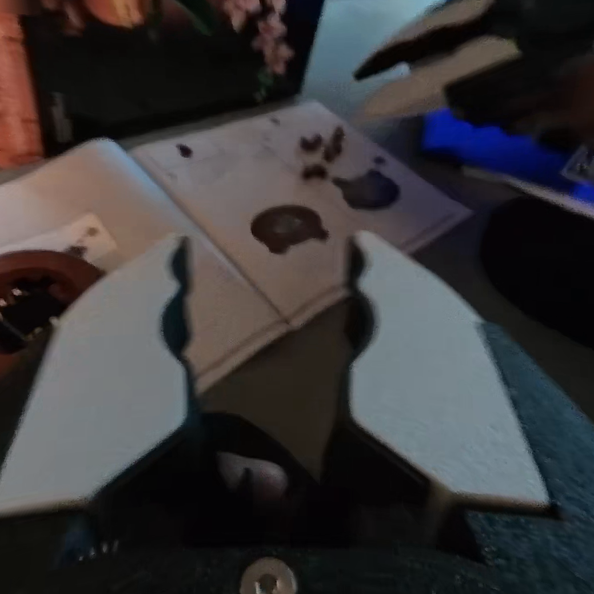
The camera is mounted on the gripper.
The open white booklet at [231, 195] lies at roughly 31.1 centimeters from the camera.
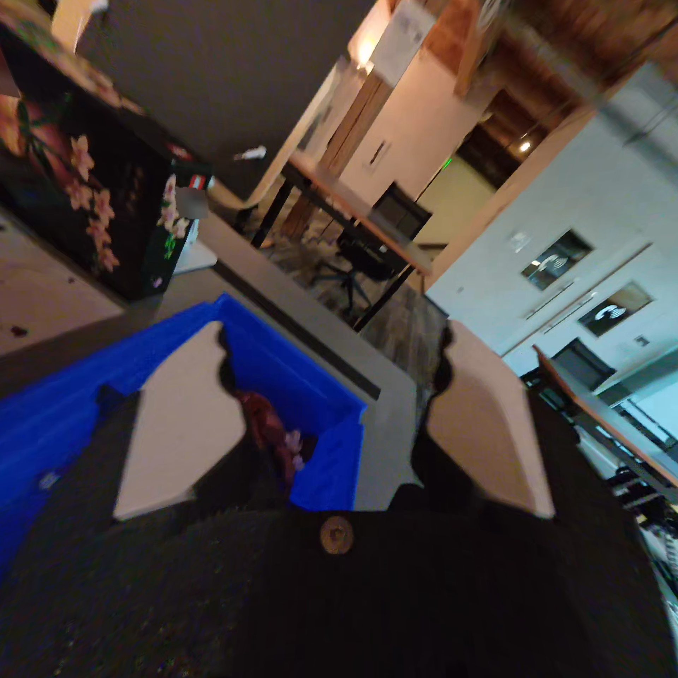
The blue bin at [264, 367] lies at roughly 33.8 centimeters from the camera.
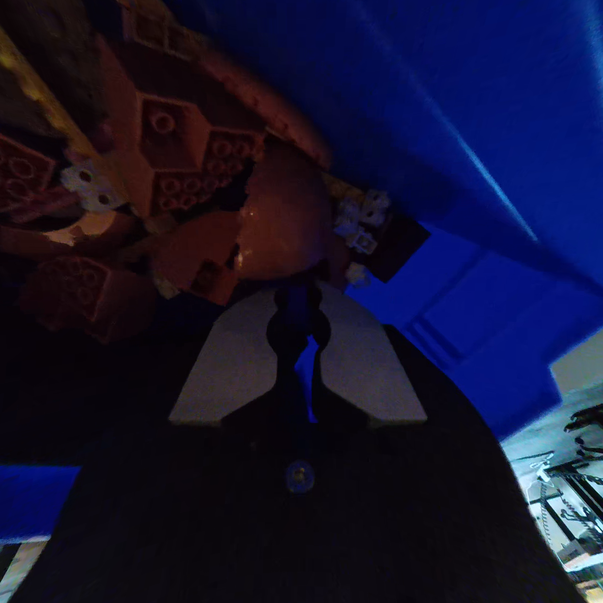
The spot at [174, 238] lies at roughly 10.5 centimeters from the camera.
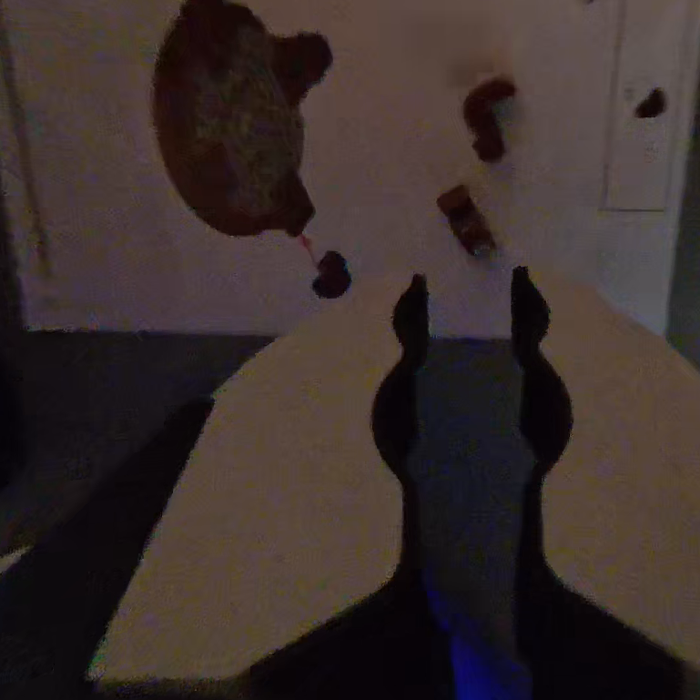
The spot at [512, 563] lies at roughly 23.2 centimeters from the camera.
